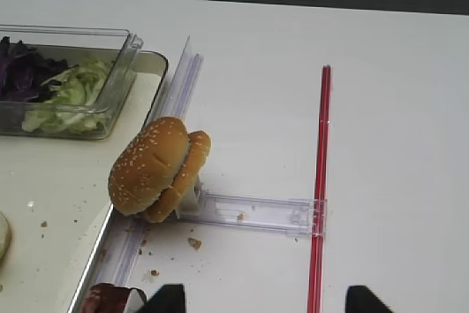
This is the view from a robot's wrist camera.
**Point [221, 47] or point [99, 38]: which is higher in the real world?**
point [99, 38]

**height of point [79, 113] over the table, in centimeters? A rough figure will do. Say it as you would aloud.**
three centimetres

